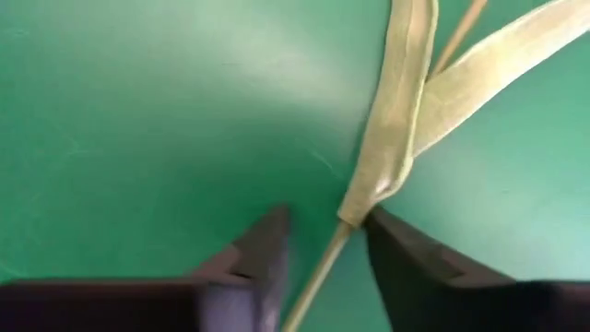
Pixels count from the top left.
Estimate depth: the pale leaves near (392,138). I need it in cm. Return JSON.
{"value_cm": 9}
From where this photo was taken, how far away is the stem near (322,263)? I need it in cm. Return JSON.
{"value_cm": 11}
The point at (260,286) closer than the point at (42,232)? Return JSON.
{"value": true}
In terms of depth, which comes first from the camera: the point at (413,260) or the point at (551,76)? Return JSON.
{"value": "point at (413,260)"}
